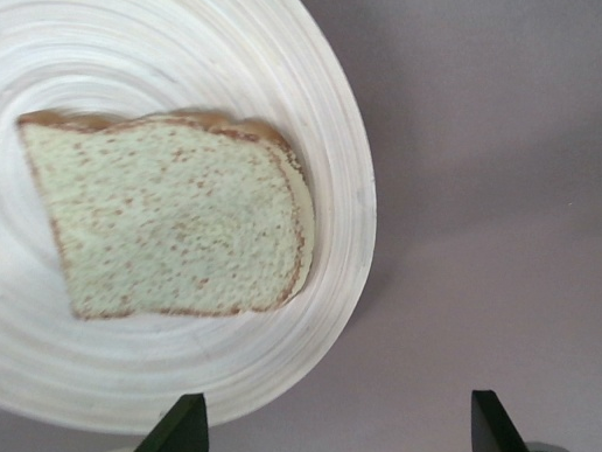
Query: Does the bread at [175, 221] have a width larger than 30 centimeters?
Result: no
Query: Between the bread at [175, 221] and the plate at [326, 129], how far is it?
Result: 9.6 centimeters
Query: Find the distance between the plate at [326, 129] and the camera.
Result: 21.6 centimeters
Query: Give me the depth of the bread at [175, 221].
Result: 23.9 centimeters
